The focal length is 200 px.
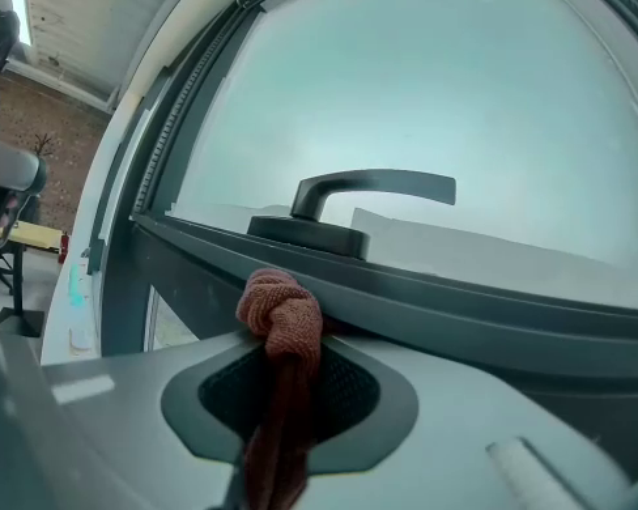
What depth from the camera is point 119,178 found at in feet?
3.97

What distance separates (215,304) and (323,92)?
0.930 ft

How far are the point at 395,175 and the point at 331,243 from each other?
6.4 centimetres

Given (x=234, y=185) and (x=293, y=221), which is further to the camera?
(x=234, y=185)

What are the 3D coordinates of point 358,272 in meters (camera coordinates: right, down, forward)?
(0.022, 0.010, 0.111)

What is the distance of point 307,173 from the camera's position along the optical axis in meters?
0.21

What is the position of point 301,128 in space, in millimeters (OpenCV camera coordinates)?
(-20, -162, 223)

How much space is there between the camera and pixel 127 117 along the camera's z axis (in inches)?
60.42

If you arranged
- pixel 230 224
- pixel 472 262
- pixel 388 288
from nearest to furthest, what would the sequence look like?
pixel 388 288 → pixel 472 262 → pixel 230 224

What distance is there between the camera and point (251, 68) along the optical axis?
322 mm

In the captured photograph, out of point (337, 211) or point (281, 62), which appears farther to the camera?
point (281, 62)

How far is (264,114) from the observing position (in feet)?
0.87

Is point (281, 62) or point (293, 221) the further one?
point (281, 62)

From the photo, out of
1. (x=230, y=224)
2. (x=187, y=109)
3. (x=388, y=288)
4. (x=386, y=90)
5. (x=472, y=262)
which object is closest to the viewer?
(x=388, y=288)

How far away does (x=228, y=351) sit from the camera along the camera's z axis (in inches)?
2.82

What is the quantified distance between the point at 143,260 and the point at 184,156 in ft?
0.85

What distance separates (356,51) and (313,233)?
0.913 ft

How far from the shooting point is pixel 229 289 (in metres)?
0.15

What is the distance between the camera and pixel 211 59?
321 mm

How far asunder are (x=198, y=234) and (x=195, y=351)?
0.16 metres

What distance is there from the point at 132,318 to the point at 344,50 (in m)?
0.72

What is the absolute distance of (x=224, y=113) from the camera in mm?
337

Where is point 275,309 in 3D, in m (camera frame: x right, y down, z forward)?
(-0.020, 0.026, 0.090)
